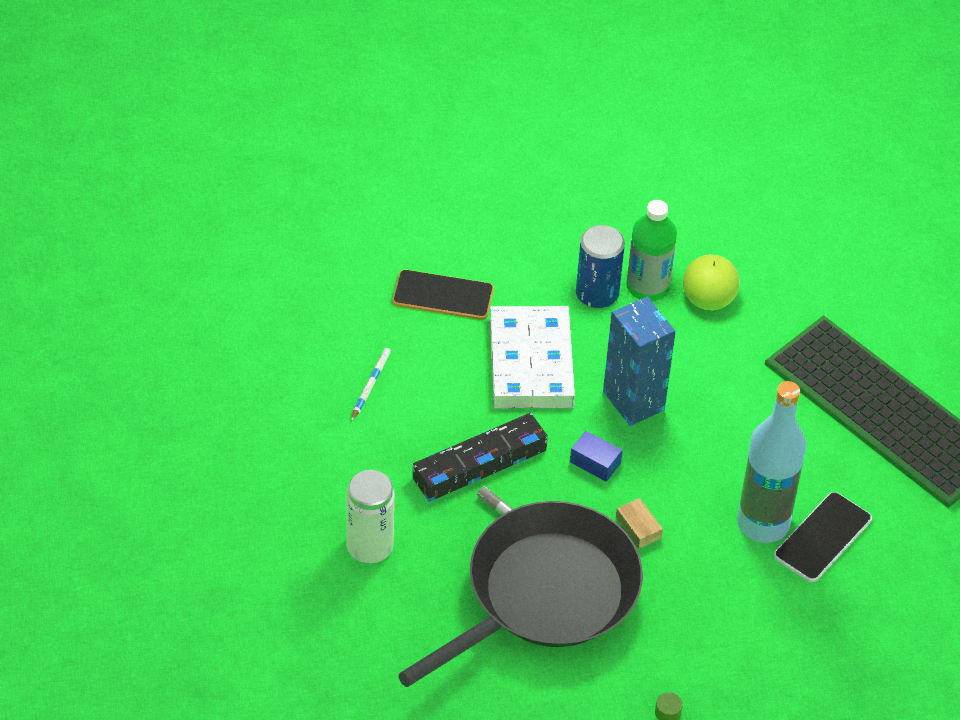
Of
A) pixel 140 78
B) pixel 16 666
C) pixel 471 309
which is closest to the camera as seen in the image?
pixel 16 666

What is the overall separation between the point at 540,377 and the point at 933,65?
3.120 ft

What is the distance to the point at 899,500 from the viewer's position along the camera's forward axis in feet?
13.605

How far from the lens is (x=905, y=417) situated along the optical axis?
13.849 feet

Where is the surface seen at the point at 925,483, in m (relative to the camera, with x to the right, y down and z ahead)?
(0.640, 0.177, 4.151)

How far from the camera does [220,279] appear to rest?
4363 millimetres

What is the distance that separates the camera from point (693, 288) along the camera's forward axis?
4.314 m

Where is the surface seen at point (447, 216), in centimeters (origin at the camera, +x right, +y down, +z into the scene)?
(-5.0, -22.2, 445.9)

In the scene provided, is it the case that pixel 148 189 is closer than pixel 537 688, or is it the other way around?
pixel 537 688

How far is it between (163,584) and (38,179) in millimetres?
793

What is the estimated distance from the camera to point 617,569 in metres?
4.046

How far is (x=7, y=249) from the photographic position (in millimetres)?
4385

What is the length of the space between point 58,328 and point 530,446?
73.3 centimetres

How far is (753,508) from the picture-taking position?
159.13 inches

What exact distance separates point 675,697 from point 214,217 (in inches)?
43.19

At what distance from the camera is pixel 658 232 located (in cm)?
426.3

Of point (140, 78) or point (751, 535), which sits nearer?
point (751, 535)

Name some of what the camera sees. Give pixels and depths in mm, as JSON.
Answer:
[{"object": "box", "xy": [479, 457], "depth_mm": 4122}]
